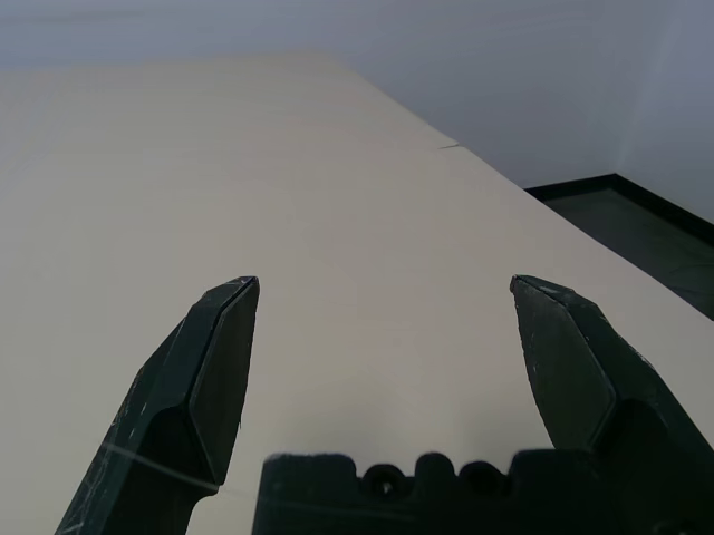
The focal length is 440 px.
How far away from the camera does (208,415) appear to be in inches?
3.26

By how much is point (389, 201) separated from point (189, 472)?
12.73 inches

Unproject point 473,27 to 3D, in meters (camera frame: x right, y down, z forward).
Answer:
(0.322, -0.624, 1.140)

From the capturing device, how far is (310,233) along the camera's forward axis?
0.343 metres

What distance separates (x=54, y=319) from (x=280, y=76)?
2.041ft

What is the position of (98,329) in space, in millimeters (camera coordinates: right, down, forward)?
(-148, 37, 259)

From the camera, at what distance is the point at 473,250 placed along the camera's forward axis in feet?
1.052

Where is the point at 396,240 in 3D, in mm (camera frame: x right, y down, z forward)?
(35, -20, 332)

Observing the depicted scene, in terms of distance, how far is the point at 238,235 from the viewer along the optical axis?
13.44 inches

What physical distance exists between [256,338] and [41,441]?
0.358 feet

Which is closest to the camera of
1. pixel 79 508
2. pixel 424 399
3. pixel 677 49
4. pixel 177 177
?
pixel 79 508

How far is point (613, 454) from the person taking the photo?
0.266 ft

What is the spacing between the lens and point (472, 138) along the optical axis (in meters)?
1.361

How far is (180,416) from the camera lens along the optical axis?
75 millimetres

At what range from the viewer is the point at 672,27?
1415mm

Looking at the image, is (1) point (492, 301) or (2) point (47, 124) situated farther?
(2) point (47, 124)

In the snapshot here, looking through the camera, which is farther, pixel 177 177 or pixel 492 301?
pixel 177 177

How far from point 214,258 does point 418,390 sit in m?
0.177

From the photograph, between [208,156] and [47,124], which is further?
[47,124]

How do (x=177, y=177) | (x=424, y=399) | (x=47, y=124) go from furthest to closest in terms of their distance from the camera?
(x=47, y=124)
(x=177, y=177)
(x=424, y=399)

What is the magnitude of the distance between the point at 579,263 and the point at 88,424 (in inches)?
12.24

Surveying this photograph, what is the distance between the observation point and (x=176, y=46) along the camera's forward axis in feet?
2.828

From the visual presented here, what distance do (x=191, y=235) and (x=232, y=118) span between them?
0.294 m
